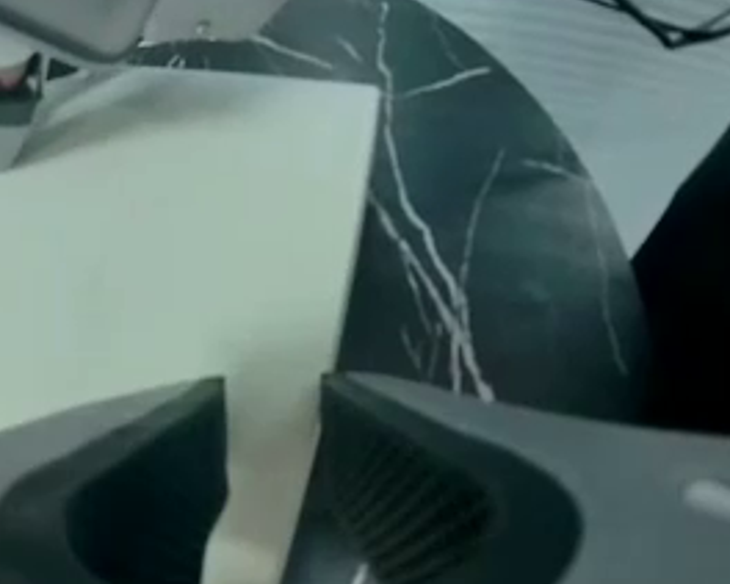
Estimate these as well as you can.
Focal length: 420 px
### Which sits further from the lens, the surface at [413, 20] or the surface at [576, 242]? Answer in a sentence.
I'd go with the surface at [413, 20].

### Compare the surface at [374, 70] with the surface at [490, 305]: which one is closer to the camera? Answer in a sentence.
The surface at [490, 305] is nearer the lens.

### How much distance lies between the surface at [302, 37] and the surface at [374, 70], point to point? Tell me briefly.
Just about 6.2 centimeters.

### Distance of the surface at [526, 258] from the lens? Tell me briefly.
21.0 centimeters or so.

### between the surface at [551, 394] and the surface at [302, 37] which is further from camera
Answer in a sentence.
That would be the surface at [302, 37].

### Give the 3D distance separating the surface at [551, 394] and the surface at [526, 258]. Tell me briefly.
Roughly 6.4 centimeters in a straight line.

